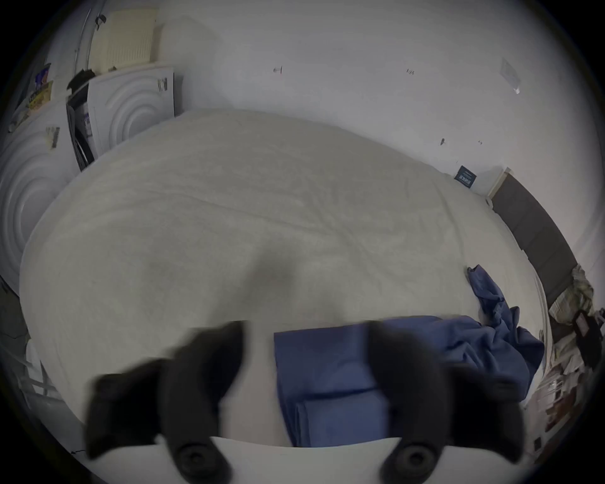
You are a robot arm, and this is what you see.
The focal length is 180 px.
I want the one farther from the camera, the spot at (298, 102) or the spot at (163, 323).

The spot at (298, 102)

70 mm — is the spot at (207, 287) closer than that to the camera?

No

Report the depth value at the spot at (375, 118). Use millimeters.

~739 mm

Looking at this photo, what's the depth of the spot at (380, 238) (millimeters)?

~259 mm

Does the spot at (238, 234) or the spot at (179, 106) sit farther from the camera?

The spot at (179, 106)

For the log: distance between the spot at (375, 118) and the spot at (163, 323) (millimeters)?

~1076 mm

